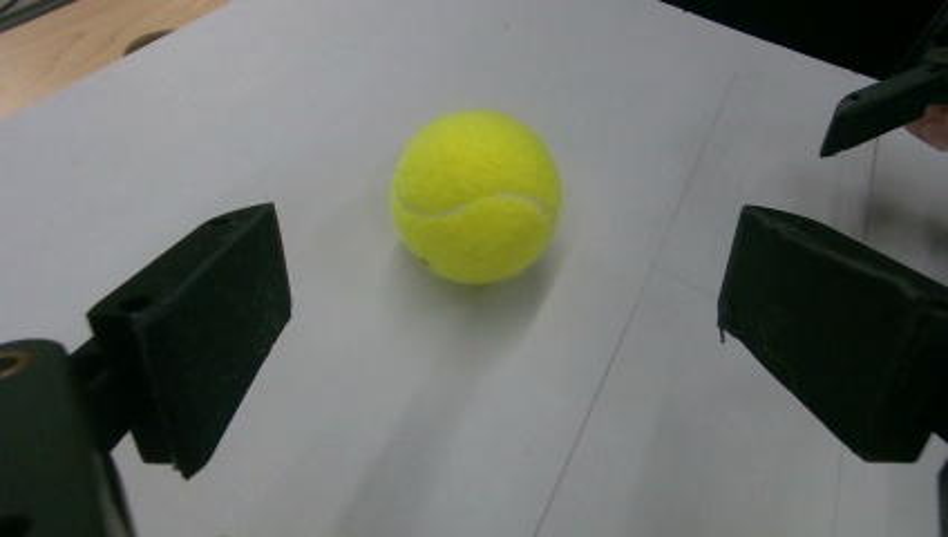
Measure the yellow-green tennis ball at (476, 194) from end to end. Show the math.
Real size ≈ 6.3 cm
Endpoints: (476, 110), (476, 283)
Size in the image = 283 - 110 = 173 px
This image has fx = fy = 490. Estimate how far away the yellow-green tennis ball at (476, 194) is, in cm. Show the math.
Depth = focal length · real size / size in the image = 490 · 6.3 / 173 = 17.8 cm
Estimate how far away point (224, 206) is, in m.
0.218
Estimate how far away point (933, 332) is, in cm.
5.8
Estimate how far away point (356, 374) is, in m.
0.182
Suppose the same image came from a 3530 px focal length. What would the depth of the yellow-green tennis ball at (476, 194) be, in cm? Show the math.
Depth = focal length · real size / size in the image = 3530 · 6.3 / 173 = 128.5 cm
